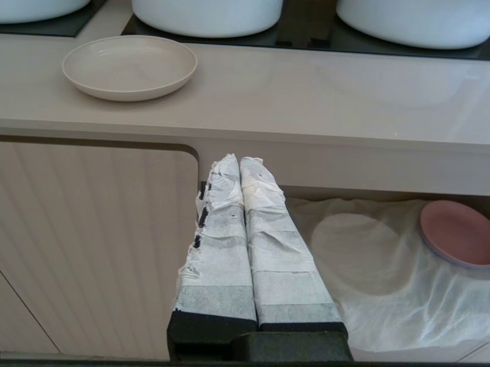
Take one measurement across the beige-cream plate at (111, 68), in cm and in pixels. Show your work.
Actual size: about 19.4 cm
Opposite edges: (61, 68), (196, 68)
Apparent size = 196 - 61 = 135 px
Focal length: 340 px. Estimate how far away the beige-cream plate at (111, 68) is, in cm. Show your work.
Distance = focal length * actual size / apparent size = 340 * 19.4 / 135 = 48.9 cm
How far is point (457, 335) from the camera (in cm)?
81.6
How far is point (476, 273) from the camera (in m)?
0.791
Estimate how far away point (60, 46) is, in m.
0.583
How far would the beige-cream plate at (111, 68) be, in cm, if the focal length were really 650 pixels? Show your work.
Distance = focal length * actual size / apparent size = 650 * 19.4 / 135 = 93.4 cm
